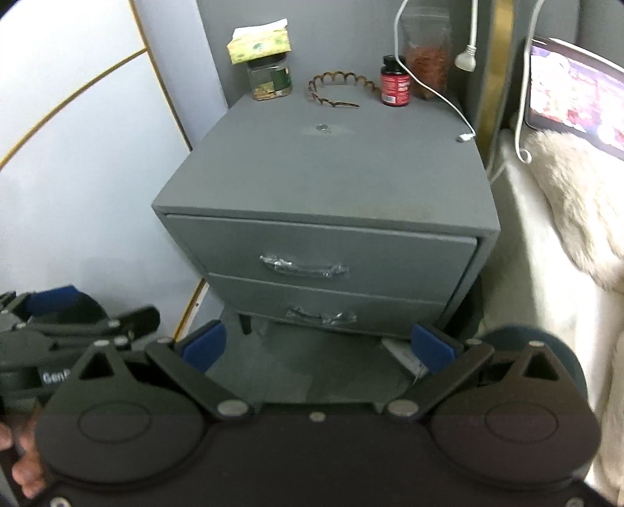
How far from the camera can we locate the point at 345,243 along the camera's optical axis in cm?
35.0

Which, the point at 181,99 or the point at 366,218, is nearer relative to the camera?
the point at 366,218

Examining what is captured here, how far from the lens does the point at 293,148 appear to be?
41.6 centimetres

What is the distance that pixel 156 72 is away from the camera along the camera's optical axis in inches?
18.26

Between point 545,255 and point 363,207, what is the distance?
9.98 inches

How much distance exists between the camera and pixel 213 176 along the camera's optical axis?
38.9 centimetres

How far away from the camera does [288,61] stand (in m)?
0.517

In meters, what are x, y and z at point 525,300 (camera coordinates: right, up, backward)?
(0.259, -0.050, -0.294)

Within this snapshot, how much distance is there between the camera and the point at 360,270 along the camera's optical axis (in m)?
0.386

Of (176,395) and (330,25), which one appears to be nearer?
(176,395)

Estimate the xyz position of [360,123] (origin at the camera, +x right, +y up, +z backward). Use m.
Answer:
(0.070, 0.239, -0.456)

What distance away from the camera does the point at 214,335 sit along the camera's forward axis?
10.8 cm

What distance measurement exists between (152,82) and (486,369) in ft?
2.345

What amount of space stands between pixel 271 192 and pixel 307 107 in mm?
268

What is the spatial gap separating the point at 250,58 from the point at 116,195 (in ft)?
1.275

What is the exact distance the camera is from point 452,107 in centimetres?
48.9

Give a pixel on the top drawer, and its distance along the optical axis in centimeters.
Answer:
(324, 254), 37.6 centimeters

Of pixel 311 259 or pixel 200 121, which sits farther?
pixel 200 121
